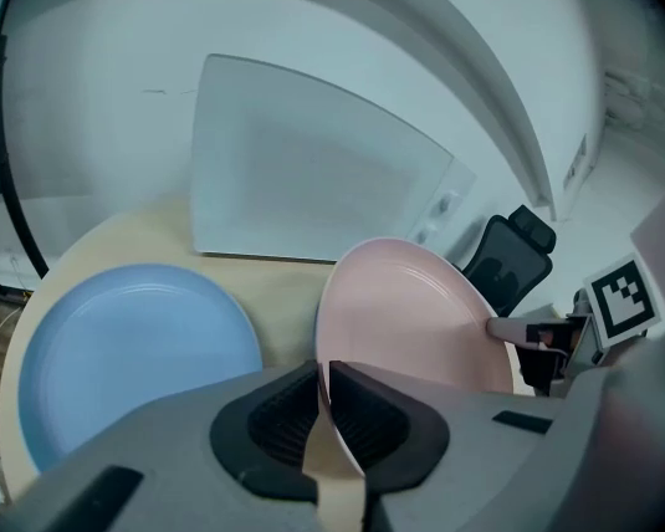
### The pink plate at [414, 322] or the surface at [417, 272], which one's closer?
the pink plate at [414, 322]

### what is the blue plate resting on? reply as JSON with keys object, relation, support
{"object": "blue plate", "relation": "on", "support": "light-coloured table"}

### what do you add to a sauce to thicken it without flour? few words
A cornstarch slurry

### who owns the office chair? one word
Unknown

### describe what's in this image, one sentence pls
A wrist or hand-held gripper holds a pink plate by its rim over a light-coloured table with a blue plate and a white microwave-like box on it, with a black office chair in the background.

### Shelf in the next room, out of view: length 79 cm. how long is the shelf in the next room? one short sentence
The shelf is 79 cm long.

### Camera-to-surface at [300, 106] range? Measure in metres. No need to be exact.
0.16 m

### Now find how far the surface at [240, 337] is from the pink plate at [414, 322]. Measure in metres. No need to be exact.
0.17 m

